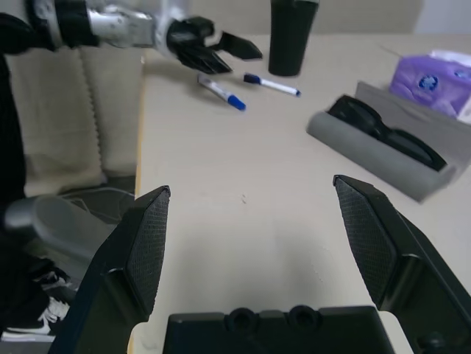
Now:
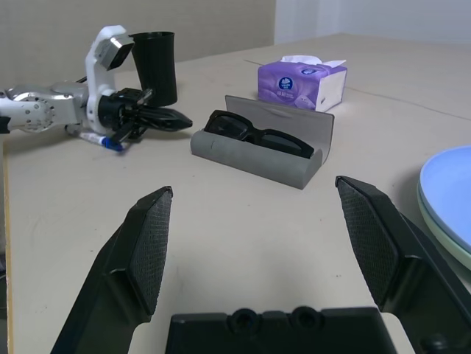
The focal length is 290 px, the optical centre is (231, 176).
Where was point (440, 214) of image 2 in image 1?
out of view
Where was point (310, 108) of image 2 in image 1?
[451, 116]
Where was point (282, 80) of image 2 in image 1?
[426, 78]
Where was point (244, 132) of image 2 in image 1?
[369, 124]
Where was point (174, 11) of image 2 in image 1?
out of view
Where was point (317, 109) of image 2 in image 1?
[460, 119]
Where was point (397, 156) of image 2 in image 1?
out of view
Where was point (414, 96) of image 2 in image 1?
out of view
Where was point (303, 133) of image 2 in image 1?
[437, 143]
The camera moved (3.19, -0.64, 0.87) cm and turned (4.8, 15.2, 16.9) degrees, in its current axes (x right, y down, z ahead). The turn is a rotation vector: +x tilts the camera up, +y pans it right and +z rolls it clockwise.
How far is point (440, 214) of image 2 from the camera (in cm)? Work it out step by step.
Match in image 1: out of view, so can't triangulate
Depth: about 21.6 cm
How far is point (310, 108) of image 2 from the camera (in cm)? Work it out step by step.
Match in image 1: (451, 116)
Lens distortion: small
Without the rotation = (451, 116) rotated by (-4.8, -15.2, -16.9) degrees = (328, 105)
Shift in x = 328 - 310 = 18 px
Pixels from centre = 328 - 231 = 97 px
Depth = (focal length * move right - pixels from centre * move ahead) / shift = (290 * 3.19 - 97 * 0.87) / 18 = (925.1 - 84.39) / 18 = 840.71 / 18 = 46.7 cm
